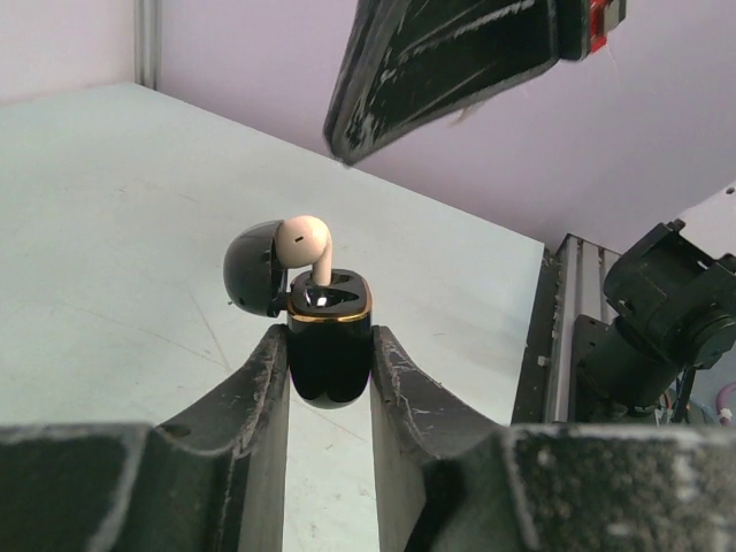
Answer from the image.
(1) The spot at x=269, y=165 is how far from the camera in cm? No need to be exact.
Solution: Around 66 cm
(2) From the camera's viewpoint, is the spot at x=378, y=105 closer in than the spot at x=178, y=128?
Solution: Yes
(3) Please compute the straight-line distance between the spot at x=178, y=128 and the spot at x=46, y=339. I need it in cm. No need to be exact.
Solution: Around 43 cm
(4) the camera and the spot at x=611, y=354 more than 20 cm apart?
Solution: Yes
